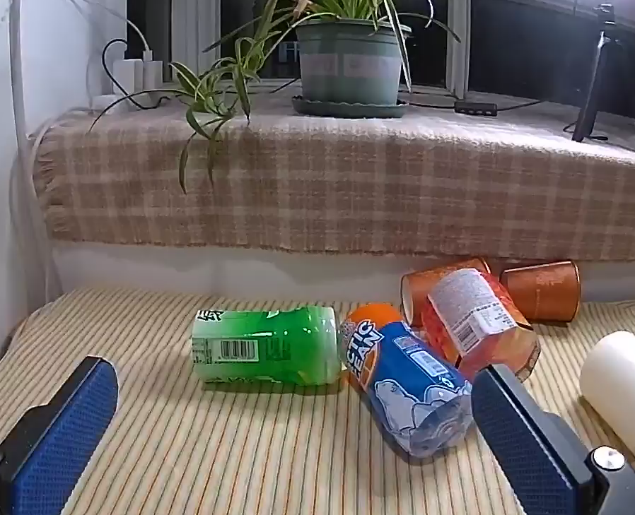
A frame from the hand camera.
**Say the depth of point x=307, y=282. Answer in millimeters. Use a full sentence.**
The depth of point x=307, y=282 is 484mm.

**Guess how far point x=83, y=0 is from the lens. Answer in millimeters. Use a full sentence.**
Point x=83, y=0 lies at roughly 480mm from the camera.

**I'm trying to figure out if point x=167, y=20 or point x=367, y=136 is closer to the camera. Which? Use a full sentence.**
Of point x=167, y=20 and point x=367, y=136, nearest the camera position is point x=367, y=136.

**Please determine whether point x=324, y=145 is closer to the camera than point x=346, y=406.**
No

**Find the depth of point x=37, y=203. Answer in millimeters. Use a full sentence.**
The range from the camera to point x=37, y=203 is 440mm.

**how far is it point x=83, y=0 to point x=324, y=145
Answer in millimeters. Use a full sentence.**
distance from point x=83, y=0 to point x=324, y=145 is roughly 432mm

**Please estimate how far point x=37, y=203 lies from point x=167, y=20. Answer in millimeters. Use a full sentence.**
Point x=37, y=203 and point x=167, y=20 are 775mm apart.

